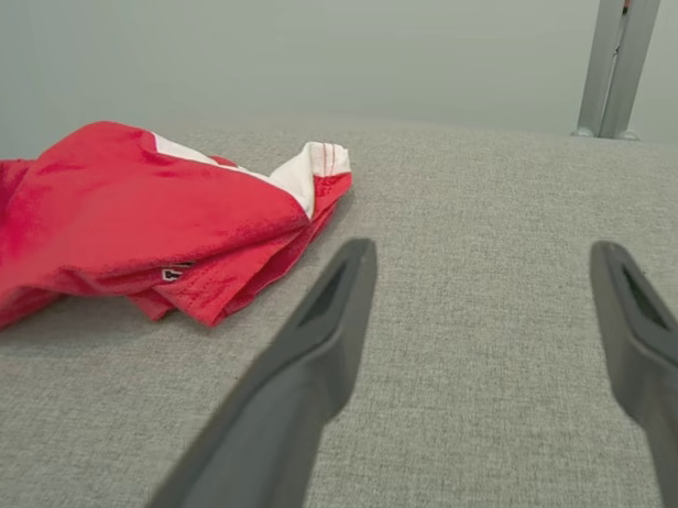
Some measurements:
depth from camera for the spot at pixel (149, 384)
1: 14.2 cm
2: 24.2 cm
-> 2: 24.2 cm
depth from camera for the spot at pixel (127, 466)
1: 31.1 cm
2: 21.4 cm
-> 2: 21.4 cm
depth from camera for the spot at pixel (525, 424)
1: 5.6 cm
2: 37.8 cm
3: 20.0 cm
4: 10.6 cm
-> 3: 20.0 cm
